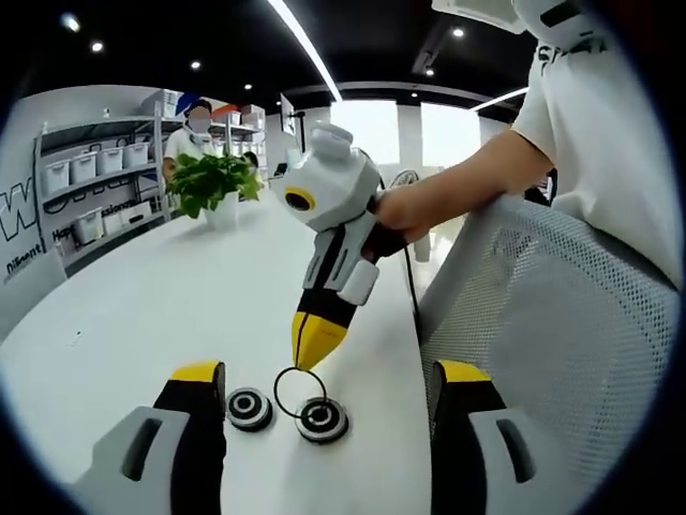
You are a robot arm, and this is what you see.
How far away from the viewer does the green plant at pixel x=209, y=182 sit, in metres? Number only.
0.655
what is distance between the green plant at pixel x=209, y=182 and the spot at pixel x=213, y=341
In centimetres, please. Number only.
62.0
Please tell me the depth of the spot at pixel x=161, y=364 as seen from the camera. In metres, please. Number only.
0.199
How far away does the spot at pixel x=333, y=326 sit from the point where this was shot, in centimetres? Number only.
16.2
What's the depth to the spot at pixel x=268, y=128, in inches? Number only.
197.8
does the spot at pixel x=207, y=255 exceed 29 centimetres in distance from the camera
yes
